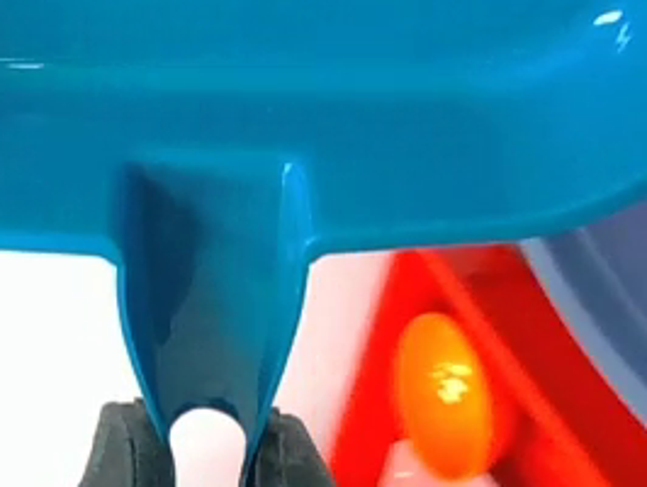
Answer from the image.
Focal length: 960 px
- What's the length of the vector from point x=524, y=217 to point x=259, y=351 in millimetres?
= 38
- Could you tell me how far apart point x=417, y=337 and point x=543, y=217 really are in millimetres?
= 556
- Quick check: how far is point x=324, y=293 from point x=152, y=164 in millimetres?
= 598
